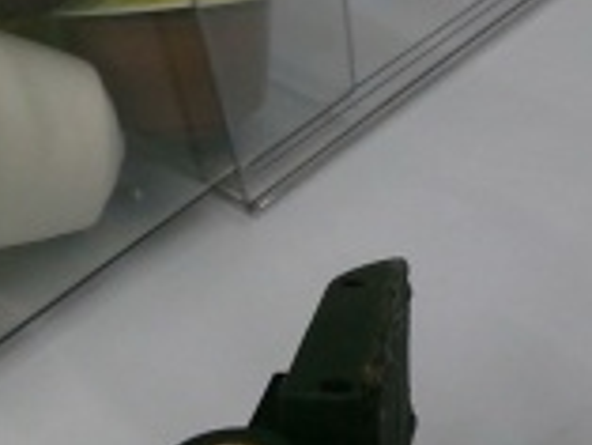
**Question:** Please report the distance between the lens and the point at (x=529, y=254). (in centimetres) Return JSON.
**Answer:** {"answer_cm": 19.0}

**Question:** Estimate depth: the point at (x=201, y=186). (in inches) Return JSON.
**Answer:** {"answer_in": 8.5}

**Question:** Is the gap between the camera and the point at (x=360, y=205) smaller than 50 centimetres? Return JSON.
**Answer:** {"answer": true}

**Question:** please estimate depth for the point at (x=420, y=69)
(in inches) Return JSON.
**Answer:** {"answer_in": 9.6}

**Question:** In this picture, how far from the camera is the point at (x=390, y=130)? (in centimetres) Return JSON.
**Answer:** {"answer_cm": 23.1}

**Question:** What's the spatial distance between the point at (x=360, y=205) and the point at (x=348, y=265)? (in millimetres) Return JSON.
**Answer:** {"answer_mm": 21}

